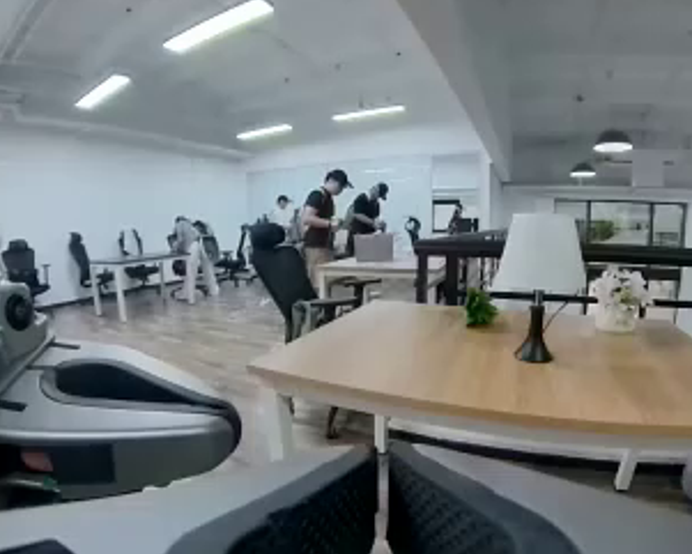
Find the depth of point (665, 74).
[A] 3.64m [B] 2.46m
A
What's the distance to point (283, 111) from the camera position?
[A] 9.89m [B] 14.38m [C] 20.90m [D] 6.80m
D
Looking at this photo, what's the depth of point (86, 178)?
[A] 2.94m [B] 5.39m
B
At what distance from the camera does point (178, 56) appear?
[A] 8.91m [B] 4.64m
B
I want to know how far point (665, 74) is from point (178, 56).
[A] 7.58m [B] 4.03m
A
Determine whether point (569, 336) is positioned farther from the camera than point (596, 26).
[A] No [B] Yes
A
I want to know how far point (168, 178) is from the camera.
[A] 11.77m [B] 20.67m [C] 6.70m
C
